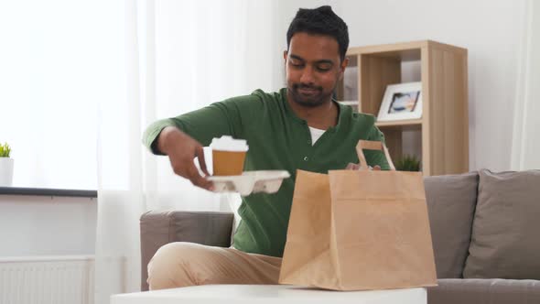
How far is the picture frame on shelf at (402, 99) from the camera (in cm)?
424.6
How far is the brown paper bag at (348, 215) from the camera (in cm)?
162.9
